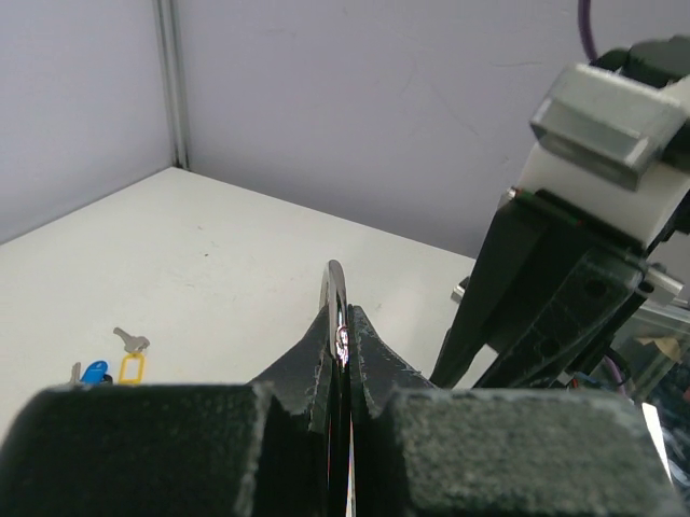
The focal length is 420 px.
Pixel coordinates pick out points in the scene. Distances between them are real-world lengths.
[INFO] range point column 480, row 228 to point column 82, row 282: 0.62 m
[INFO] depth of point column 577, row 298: 0.17 m
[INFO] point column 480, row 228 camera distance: 0.74 m
